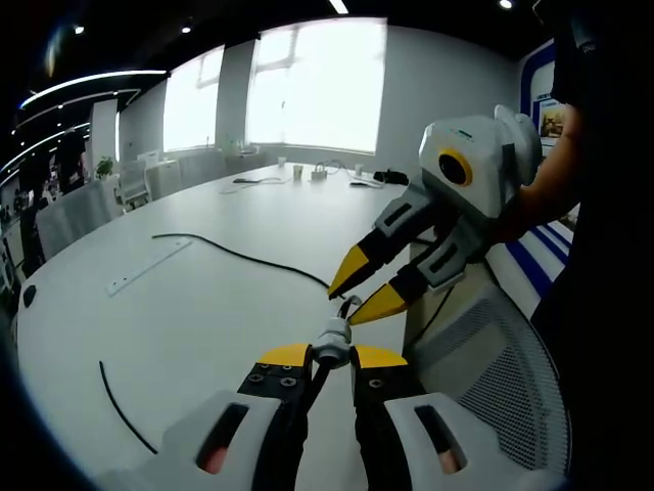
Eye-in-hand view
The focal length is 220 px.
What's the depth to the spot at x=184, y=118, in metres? 2.933 metres
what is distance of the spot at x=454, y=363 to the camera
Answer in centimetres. 22.6 centimetres
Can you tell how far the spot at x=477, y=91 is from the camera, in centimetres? 149.6 centimetres
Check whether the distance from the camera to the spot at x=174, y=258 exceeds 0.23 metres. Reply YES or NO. YES
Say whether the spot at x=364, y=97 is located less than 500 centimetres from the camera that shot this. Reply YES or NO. YES
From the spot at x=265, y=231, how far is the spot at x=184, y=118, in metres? 4.313 metres
